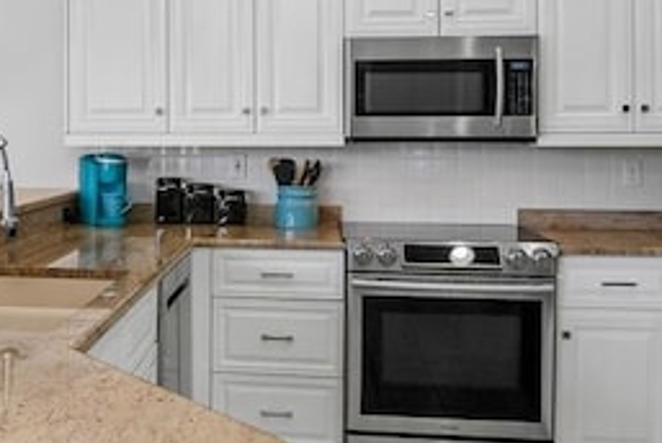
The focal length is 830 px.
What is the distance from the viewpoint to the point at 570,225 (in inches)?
153

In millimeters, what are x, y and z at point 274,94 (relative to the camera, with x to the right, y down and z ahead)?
(-250, -550, 3541)

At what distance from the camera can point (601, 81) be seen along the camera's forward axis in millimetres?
3555

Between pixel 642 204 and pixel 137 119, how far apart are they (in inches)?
89.3

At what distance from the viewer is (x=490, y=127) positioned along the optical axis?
11.5ft

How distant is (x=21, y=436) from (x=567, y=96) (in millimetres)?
2916

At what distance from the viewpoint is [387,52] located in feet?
11.4

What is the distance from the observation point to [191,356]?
131 inches

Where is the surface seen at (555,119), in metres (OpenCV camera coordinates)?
(0.90, -0.43, 3.57)

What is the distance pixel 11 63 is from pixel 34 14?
27 cm

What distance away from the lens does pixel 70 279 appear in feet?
8.19

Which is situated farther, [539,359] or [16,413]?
[539,359]

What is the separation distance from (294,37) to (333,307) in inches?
44.7

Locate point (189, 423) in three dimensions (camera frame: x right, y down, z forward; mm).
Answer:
(-203, 280, 1194)

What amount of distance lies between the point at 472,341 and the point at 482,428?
325mm

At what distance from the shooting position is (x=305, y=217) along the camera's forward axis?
3689 millimetres

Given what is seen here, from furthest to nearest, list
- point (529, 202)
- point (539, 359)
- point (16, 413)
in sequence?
point (529, 202) → point (539, 359) → point (16, 413)

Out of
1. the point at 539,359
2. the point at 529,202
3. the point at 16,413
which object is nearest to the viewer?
the point at 16,413

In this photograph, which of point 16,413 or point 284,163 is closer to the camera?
point 16,413

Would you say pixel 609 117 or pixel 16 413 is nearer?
pixel 16 413

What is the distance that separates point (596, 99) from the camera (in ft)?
11.7

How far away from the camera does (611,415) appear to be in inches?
135

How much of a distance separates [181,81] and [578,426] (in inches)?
81.9
